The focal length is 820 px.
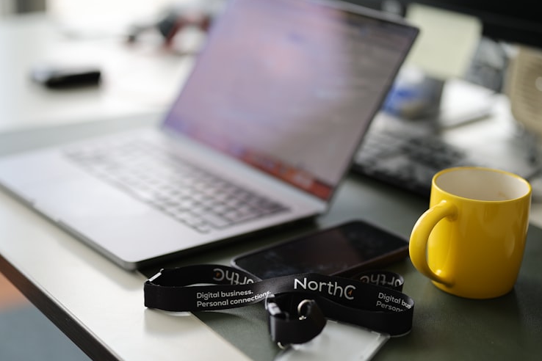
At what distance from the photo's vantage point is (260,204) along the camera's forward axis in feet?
3.01

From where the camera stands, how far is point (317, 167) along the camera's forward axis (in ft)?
3.07

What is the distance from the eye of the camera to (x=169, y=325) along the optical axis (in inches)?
27.2

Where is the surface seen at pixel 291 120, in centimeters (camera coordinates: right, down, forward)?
(3, -7, 99)

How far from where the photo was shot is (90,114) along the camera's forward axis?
129cm

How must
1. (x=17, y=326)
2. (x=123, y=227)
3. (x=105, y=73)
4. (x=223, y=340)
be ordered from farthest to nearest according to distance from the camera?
(x=17, y=326) > (x=105, y=73) > (x=123, y=227) > (x=223, y=340)

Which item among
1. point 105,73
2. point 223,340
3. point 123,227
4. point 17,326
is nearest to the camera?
point 223,340

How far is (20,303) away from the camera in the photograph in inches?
84.1

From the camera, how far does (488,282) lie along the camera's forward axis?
73 cm

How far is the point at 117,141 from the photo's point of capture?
112 centimetres

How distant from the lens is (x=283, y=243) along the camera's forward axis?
0.83m

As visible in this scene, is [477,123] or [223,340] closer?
[223,340]

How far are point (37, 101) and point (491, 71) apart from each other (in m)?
0.72

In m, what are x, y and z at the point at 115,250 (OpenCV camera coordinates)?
(-0.15, 0.07, 0.80)

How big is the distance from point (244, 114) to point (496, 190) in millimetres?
376

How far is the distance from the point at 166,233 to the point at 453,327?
307mm

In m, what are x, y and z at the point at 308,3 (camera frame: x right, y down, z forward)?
(0.05, -0.22, 1.02)

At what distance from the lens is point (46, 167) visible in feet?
3.35

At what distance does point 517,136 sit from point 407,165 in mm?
246

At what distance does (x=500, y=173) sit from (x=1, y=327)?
1.55 m

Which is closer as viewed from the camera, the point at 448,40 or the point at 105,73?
the point at 448,40

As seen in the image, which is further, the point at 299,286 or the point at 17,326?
the point at 17,326

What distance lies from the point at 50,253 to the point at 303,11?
44 cm
